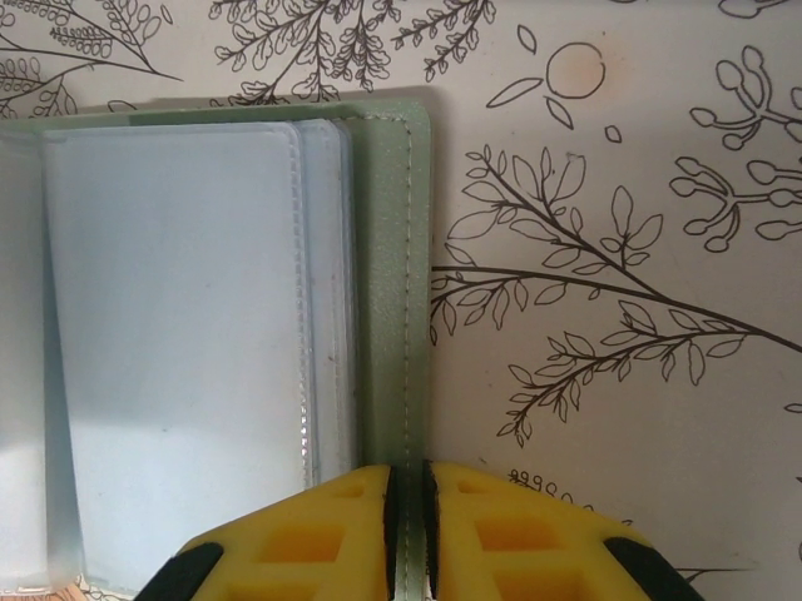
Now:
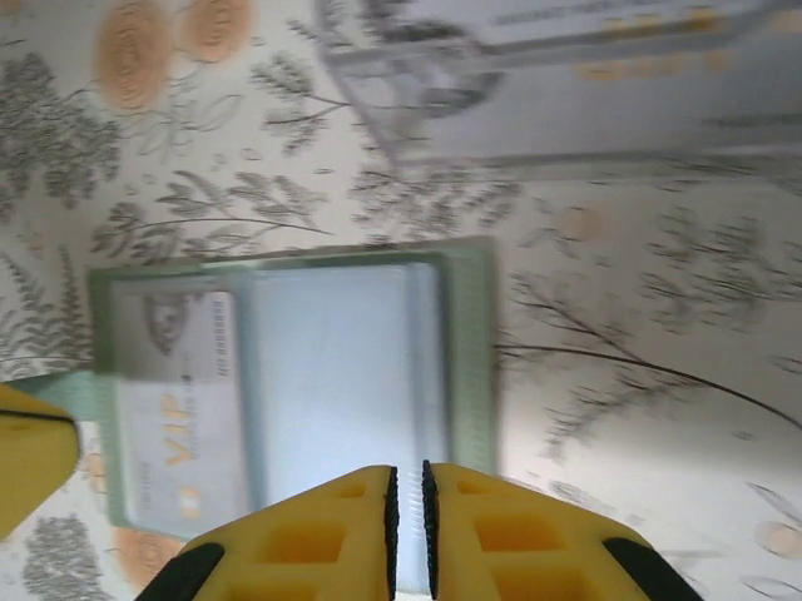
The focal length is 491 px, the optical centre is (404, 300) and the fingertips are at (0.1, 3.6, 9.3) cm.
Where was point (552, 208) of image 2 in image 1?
[542, 43]
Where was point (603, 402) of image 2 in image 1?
[594, 356]
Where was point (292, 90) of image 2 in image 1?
out of view
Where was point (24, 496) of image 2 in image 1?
out of view
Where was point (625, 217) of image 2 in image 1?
[659, 60]
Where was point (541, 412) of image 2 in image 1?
[502, 369]
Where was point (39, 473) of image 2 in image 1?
out of view
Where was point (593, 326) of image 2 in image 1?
[590, 238]
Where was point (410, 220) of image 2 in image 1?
[309, 59]
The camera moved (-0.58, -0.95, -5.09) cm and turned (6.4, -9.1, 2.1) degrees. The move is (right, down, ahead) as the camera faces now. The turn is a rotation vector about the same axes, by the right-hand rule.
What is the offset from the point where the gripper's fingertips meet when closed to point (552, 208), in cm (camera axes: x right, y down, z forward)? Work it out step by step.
In image 1: (542, 43)
Lens distortion: small
Without the rotation = (542, 43) rotated by (-6.4, 9.1, -2.1) degrees = (612, 91)
Shift in y = 91 - 208 = -117 px
Pixels from centre = 91 - 300 = -209 px
Depth = (focal length · move down - pixels from centre · move ahead) / shift = (491 · (-0.95) - (-209) · (-5.09)) / (-117) = (-466.45 - 1063.81) / (-117) = -1530.26 / (-117) = 13.1 cm
Right of the camera = (x - centre x) · depth / focal length = (552 - 404) · 13.1 / 491 = 3.9 cm
Down from the camera = (y - centre y) · depth / focal length = (208 - 300) · 13.1 / 491 = -2.5 cm
Offset = (right, down, depth) - fingertips = (3.9, -2.5, 13.1) - (0.1, 3.6, 9.3) = (3.8, -6.1, 3.8) cm
If I closed now, would that point be between the fingertips? no
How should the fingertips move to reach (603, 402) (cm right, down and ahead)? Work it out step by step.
In image 1: (594, 356)
Lens distortion: small
Without the rotation = (594, 356) rotated by (-6.4, 9.1, -2.1) degrees = (699, 410)
Shift in x = 699 - 603 = 96 px
Pixels from centre = 699 - 404 = 295 px
Depth = (focal length · move right - pixels from centre · move ahead) / shift = (491 · (-0.58) - 295 · (-5.09)) / 96 = (-284.78 - (-1501.55)) / 96 = 1216.77 / 96 = 12.7 cm
Right of the camera = (x - centre x) · depth / focal length = (603 - 404) · 12.7 / 491 = 5.1 cm
Down from the camera = (y - centre y) · depth / focal length = (402 - 300) · 12.7 / 491 = 2.6 cm
Offset = (right, down, depth) - fingertips = (5.1, 2.6, 12.7) - (0.1, 3.6, 9.3) = (5.0, -1.0, 3.4) cm
If I closed now, would that point be between the fingertips? no
